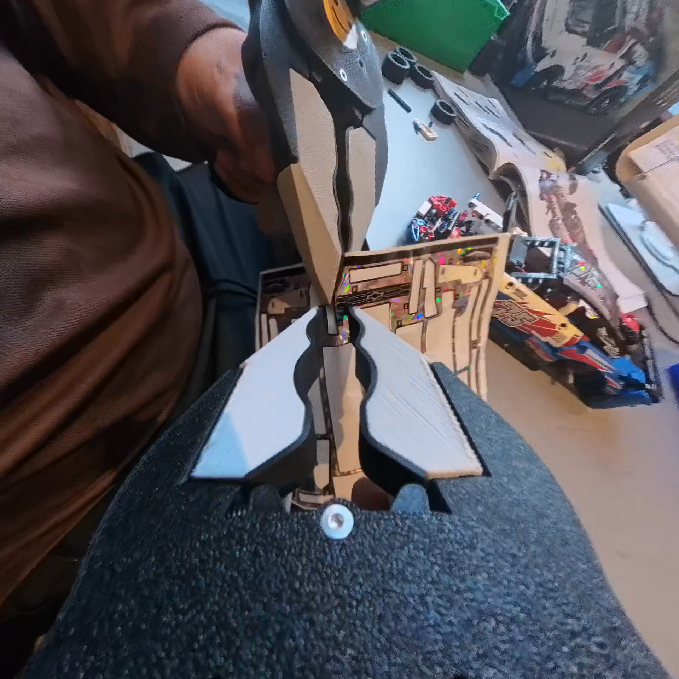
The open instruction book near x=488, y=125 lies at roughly 47.3 cm from the camera.
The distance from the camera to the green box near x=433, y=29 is 53.7 cm.
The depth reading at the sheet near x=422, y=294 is 16.8 cm.
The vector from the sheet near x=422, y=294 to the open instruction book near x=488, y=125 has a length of 49.1 cm.
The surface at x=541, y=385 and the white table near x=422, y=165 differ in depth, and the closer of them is the surface at x=541, y=385.
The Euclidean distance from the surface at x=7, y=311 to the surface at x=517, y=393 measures 35.2 cm.
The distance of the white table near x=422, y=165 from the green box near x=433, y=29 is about 38.1 cm.
